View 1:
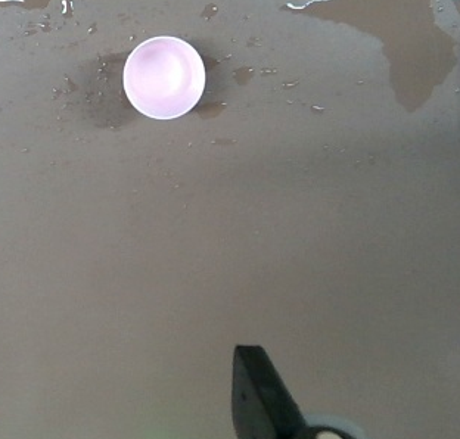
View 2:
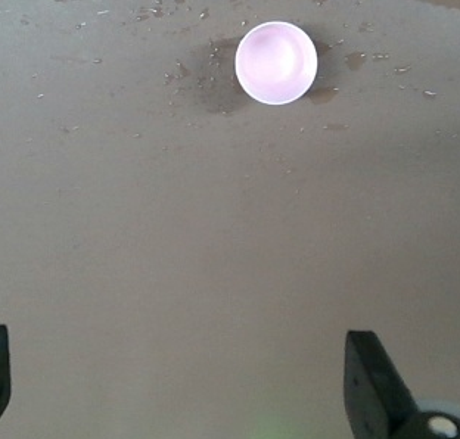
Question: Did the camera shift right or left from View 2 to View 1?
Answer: right

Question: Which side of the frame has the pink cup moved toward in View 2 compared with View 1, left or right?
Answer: right

